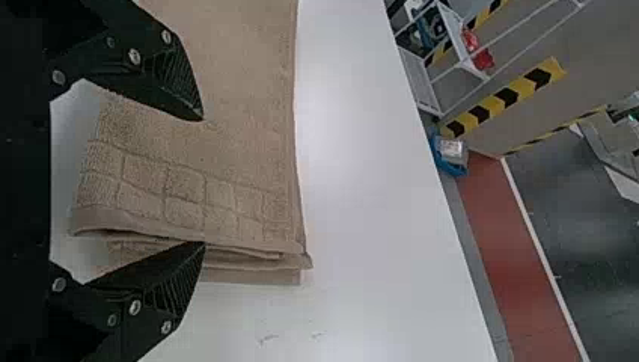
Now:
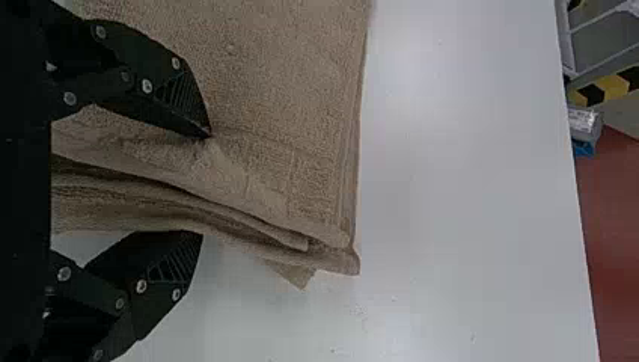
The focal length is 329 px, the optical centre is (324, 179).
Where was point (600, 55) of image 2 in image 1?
[454, 98]
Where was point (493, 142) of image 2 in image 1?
[384, 170]
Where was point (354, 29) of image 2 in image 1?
[282, 106]
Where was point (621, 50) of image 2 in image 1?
[466, 94]
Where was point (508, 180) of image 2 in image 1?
[398, 194]
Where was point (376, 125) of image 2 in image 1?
[307, 168]
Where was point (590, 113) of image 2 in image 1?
[457, 143]
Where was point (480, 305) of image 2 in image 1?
[395, 279]
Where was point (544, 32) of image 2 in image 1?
[403, 94]
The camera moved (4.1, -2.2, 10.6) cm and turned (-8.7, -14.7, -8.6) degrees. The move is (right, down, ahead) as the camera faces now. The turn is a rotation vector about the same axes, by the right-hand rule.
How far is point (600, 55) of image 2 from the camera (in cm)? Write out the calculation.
Same point in image 1: (454, 98)
Lens distortion: small
Without the rotation = (454, 98) rotated by (8.7, 14.7, 8.6) degrees = (594, 57)
Parallax in x = 594 - 600 = -6 px, too small to triangulate
Estimated depth ~ 181.6 cm
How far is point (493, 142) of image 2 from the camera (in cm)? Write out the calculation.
Same point in image 1: (384, 170)
Lens distortion: small
Without the rotation = (384, 170) rotated by (8.7, 14.7, 8.6) degrees = (484, 133)
Parallax in x = 484 - 493 = -9 px, too small to triangulate
Estimated depth ~ 31.2 cm
